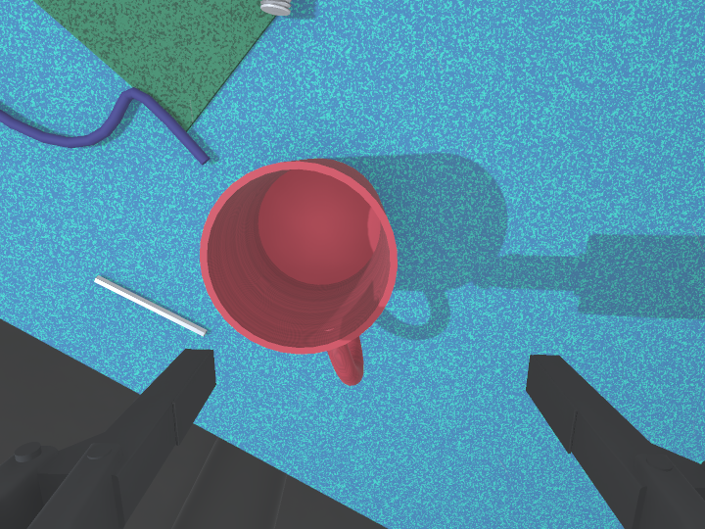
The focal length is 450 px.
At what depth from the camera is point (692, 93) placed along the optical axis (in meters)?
0.25

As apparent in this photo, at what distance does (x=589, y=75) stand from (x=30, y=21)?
316 millimetres

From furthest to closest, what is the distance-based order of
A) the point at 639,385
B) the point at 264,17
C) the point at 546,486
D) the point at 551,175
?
the point at 546,486, the point at 639,385, the point at 551,175, the point at 264,17

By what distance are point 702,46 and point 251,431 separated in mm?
361

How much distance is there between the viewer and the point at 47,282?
0.945 feet

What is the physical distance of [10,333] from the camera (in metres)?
0.56

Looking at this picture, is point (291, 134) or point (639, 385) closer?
point (291, 134)

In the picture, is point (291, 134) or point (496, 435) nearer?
point (291, 134)

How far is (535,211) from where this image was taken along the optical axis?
0.27 metres

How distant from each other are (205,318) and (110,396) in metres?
0.37

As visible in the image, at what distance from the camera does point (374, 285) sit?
21.6 centimetres

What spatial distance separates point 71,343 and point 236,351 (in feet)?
0.36

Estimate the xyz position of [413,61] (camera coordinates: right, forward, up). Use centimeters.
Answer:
(3.5, 25.2, 11.5)

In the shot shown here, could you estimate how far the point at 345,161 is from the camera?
0.873ft

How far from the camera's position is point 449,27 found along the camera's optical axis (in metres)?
0.25

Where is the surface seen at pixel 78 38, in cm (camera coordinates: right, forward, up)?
(-15.3, 25.0, 12.6)

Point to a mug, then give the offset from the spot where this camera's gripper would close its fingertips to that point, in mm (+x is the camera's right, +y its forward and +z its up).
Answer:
(301, 260), offset (-38, 130, 37)

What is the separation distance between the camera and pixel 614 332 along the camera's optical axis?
0.948 ft
